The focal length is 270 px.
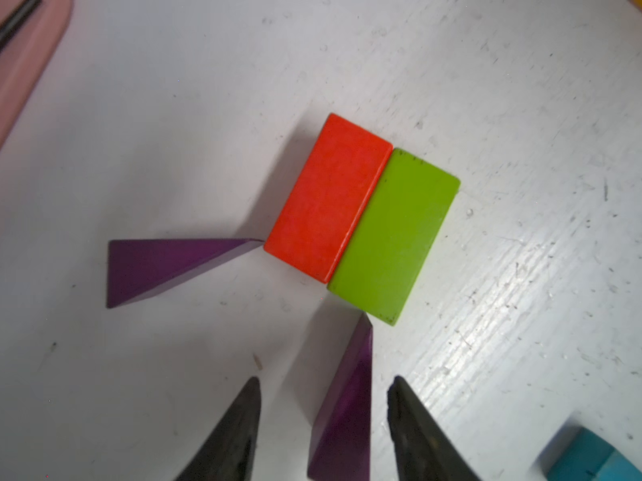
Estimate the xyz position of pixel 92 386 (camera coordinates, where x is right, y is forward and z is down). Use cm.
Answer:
(-11.4, 13.8, 6.8)

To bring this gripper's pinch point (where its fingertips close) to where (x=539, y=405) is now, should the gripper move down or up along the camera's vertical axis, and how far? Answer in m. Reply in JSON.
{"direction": "down", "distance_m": 0.024}

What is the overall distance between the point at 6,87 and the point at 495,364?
0.917 ft

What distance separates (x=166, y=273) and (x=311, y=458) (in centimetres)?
8.8

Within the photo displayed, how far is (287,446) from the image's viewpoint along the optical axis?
133 millimetres

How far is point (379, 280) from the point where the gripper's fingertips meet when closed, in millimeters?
41

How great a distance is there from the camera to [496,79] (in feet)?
0.445

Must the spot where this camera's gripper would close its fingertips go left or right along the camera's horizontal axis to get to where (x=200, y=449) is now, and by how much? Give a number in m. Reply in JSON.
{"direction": "left", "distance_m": 0.030}

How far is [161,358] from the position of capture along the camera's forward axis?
13.7cm

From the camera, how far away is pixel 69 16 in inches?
5.72

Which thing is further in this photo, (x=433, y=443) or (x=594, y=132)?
(x=594, y=132)

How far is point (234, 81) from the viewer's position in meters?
0.142

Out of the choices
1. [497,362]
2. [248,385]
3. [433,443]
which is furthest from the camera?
[497,362]

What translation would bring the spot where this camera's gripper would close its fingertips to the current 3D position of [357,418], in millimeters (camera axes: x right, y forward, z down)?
(12, 6, 14)

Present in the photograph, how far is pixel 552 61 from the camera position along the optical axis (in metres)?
0.135

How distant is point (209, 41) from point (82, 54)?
0.070 metres

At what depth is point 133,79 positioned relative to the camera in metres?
0.144

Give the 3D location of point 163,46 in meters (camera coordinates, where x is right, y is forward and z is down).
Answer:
(-0.085, 0.144, -0.098)

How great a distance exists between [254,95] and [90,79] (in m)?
0.090

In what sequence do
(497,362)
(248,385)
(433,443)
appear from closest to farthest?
(433,443)
(248,385)
(497,362)

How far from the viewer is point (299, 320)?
0.135 meters

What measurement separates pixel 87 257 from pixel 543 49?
0.255m

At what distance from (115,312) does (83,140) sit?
0.086 meters

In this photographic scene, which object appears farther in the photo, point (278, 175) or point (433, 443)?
point (278, 175)

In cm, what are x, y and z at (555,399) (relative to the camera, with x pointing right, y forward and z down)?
(11.1, 12.8, 7.1)

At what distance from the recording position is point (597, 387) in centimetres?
12.7
